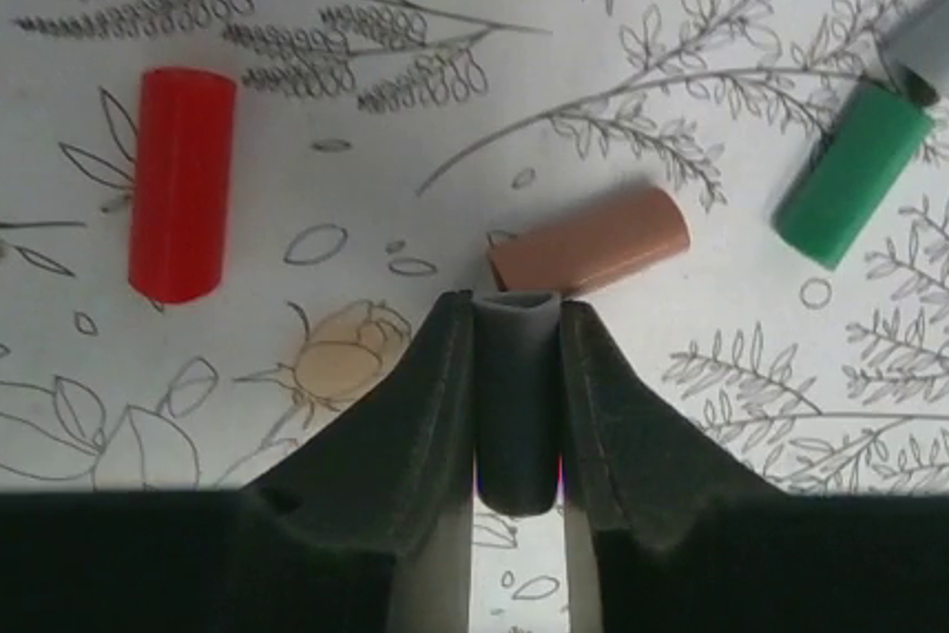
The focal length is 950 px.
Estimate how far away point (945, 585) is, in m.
0.03
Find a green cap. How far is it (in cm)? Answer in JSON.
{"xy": [852, 175], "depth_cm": 15.8}
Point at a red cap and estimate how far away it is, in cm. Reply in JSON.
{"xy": [182, 187], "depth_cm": 12.7}
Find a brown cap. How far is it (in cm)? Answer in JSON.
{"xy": [589, 237], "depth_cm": 14.9}
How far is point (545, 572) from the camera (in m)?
0.17
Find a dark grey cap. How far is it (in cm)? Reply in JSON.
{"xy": [514, 379], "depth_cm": 12.6}
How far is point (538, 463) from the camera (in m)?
0.13
